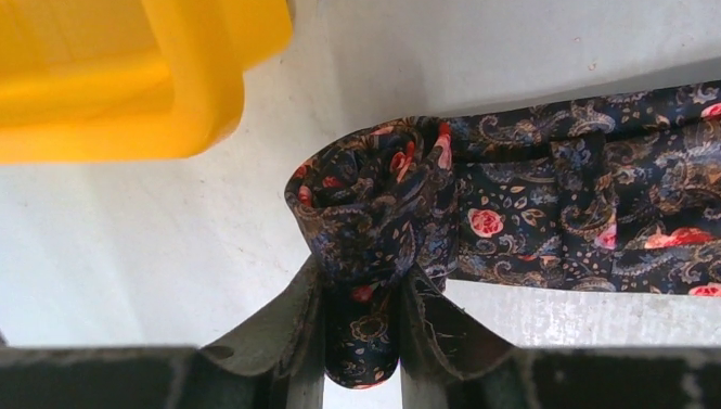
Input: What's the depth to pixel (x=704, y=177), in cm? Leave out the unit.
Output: 12.0
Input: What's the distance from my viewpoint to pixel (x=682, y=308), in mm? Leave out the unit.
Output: 147
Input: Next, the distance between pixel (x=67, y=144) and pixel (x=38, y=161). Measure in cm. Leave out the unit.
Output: 1.9
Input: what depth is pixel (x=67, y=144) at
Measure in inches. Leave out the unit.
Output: 5.1
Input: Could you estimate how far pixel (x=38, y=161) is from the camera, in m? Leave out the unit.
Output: 0.140
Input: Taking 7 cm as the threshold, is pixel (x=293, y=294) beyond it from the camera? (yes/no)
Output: Yes
